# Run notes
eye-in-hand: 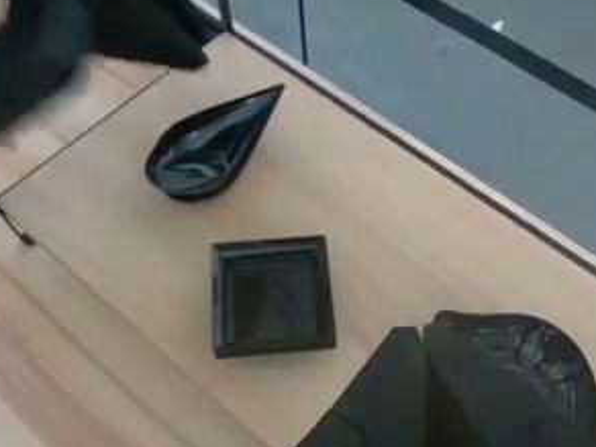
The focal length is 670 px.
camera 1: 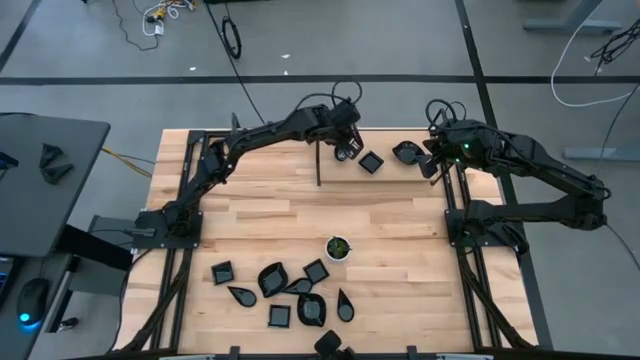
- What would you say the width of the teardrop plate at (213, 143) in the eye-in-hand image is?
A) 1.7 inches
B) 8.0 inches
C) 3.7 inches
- A)
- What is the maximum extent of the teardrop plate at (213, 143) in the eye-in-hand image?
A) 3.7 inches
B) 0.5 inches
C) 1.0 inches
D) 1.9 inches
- A)
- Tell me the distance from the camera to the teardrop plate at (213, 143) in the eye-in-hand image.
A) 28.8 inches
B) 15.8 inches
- B)
